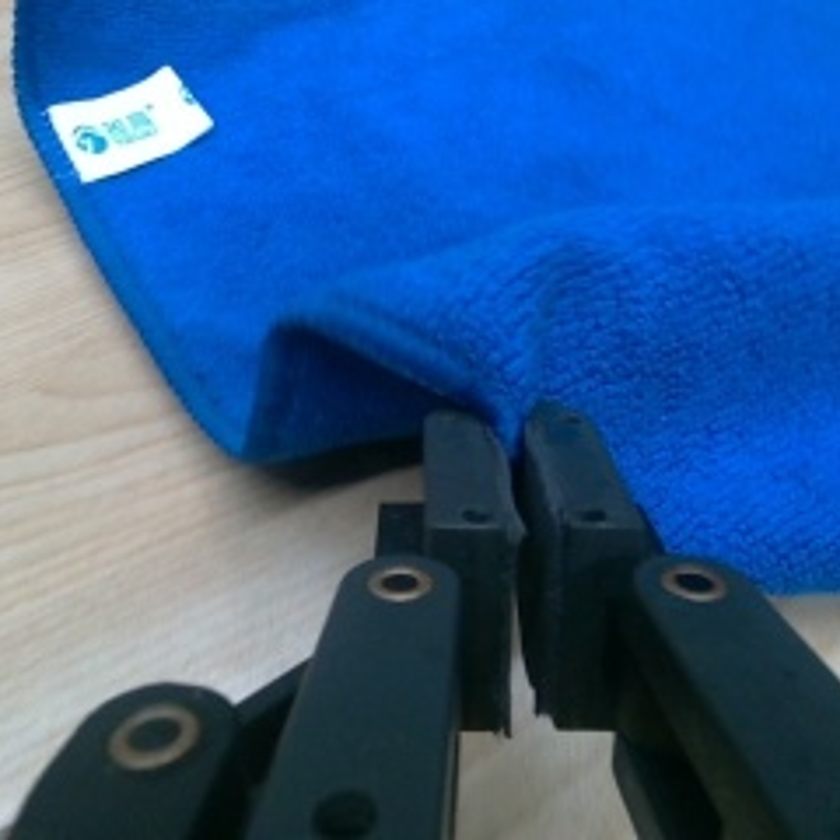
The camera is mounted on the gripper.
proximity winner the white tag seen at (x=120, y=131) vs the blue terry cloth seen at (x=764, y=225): blue terry cloth
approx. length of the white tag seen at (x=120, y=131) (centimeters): 3
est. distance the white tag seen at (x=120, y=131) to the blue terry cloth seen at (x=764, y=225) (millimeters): 145
